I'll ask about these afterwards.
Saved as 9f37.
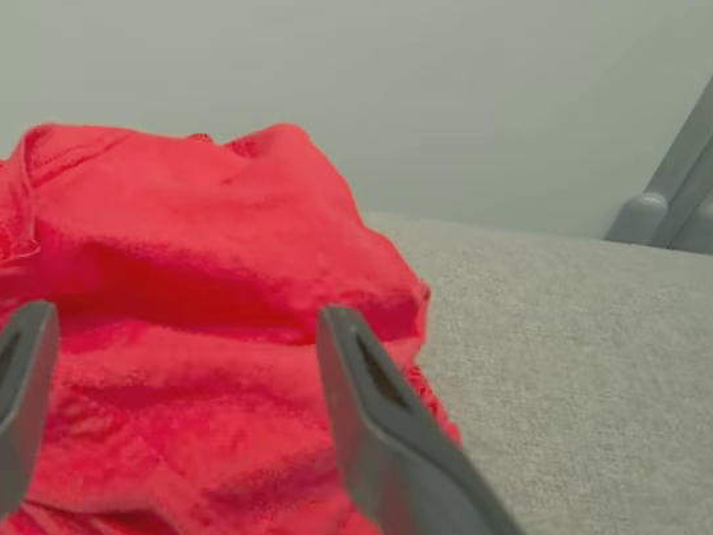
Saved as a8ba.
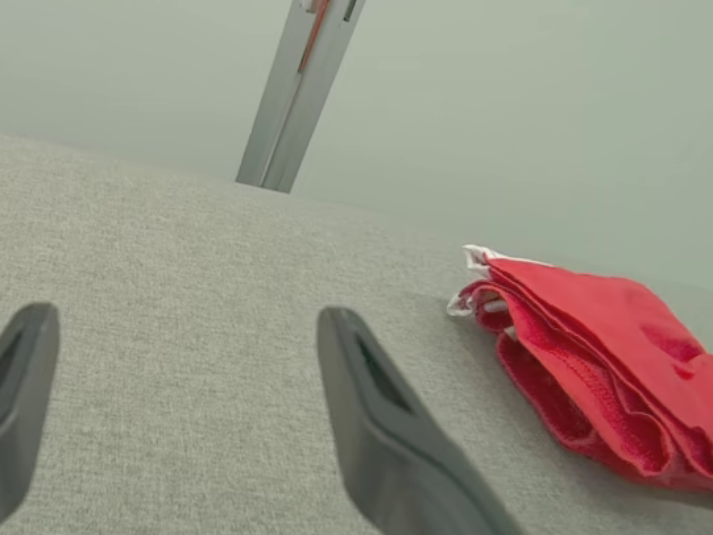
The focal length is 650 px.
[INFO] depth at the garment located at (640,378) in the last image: 31.5 cm
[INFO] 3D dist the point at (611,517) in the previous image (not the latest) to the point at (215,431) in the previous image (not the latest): 17.6 cm
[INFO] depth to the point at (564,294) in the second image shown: 36.8 cm
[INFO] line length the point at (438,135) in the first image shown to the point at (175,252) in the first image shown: 52.8 cm
